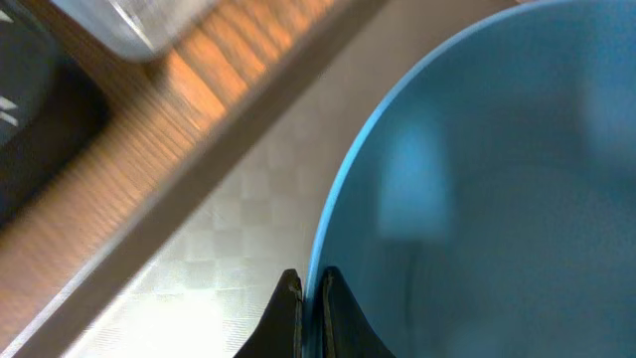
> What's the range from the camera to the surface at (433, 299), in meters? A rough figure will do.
0.12m.
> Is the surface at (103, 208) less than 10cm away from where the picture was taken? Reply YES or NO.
NO.
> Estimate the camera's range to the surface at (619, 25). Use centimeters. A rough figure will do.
11cm.
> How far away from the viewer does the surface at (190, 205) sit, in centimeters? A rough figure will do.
14cm.
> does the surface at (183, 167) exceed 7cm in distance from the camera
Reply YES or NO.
YES.
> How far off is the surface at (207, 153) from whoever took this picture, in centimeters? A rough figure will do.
15cm.
